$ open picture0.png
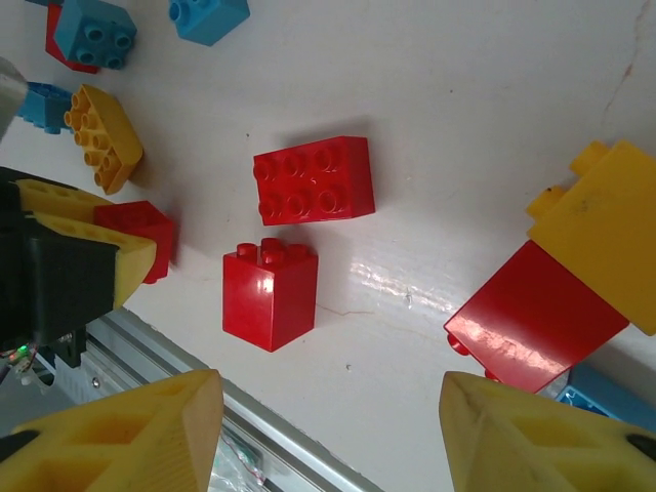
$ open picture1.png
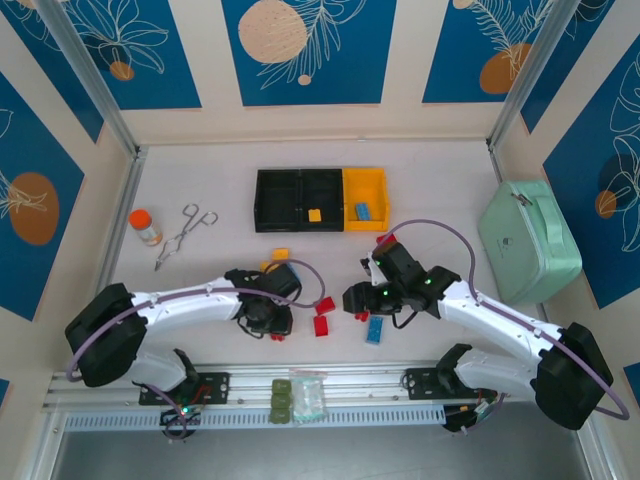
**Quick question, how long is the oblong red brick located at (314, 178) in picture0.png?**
2.0 inches

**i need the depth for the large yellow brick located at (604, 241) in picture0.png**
3.9 inches

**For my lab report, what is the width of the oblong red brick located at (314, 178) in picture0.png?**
1.2 inches

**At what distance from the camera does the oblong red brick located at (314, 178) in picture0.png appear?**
6.4 inches

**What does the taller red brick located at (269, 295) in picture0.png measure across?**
1.7 inches

